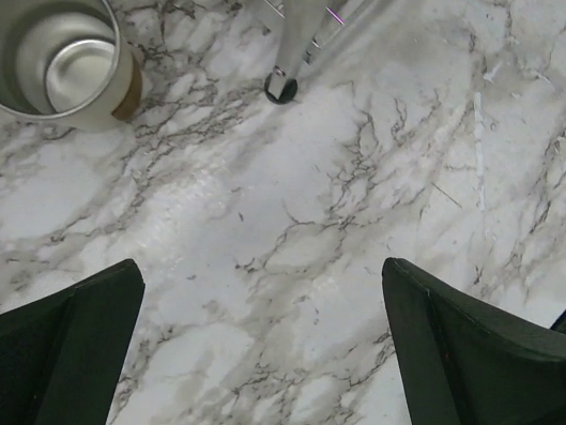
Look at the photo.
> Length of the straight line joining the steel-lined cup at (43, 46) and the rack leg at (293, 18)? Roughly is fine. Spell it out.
One hundred ninety-one millimetres
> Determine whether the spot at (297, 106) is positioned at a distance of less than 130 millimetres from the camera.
No
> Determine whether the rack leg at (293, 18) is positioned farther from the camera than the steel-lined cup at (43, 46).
No
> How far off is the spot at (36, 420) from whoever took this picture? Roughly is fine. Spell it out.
Eighty-four millimetres
